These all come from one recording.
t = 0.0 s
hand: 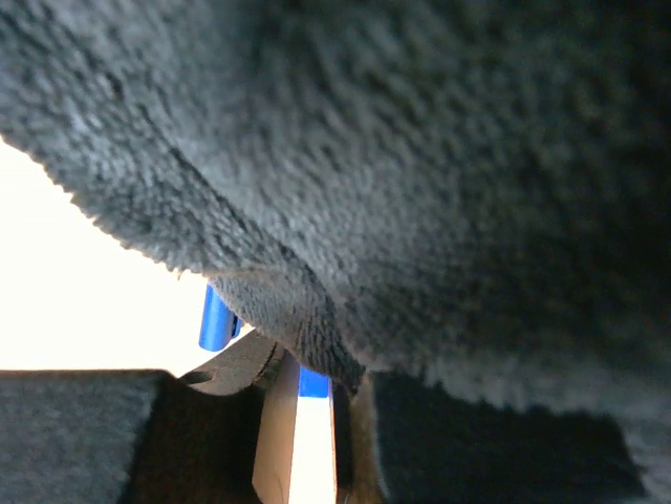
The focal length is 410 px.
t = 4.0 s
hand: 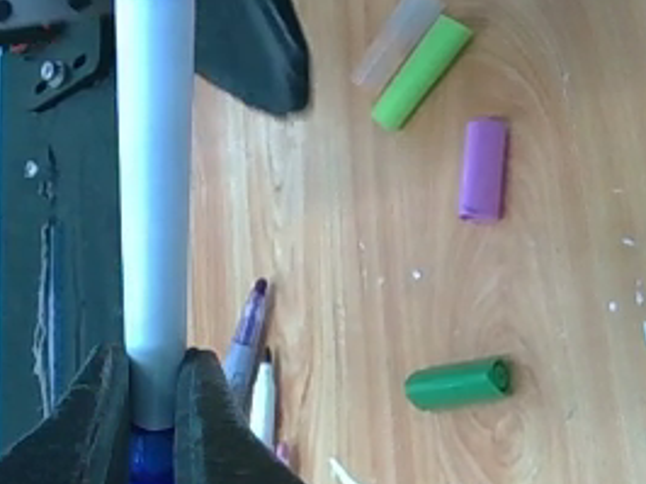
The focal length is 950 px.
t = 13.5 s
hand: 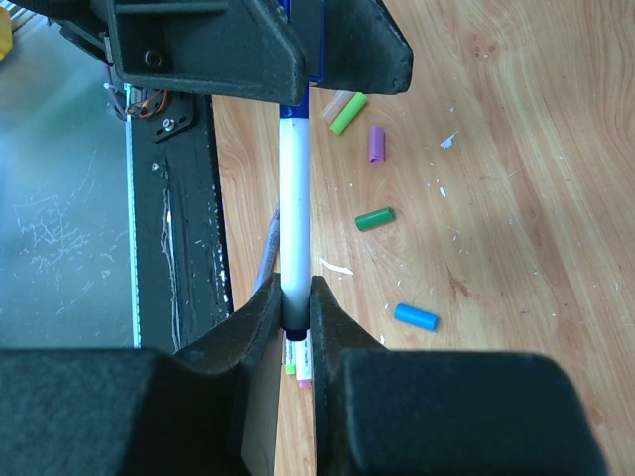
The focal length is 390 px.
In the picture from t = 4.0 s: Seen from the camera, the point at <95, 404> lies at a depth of 0.113 m.
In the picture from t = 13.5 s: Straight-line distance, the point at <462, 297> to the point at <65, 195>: 0.524 m.
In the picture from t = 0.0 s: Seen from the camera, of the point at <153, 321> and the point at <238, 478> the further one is the point at <153, 321>.
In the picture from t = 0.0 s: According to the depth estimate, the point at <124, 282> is 0.156 m from the camera.
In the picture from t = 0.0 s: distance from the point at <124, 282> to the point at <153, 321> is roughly 0.019 m
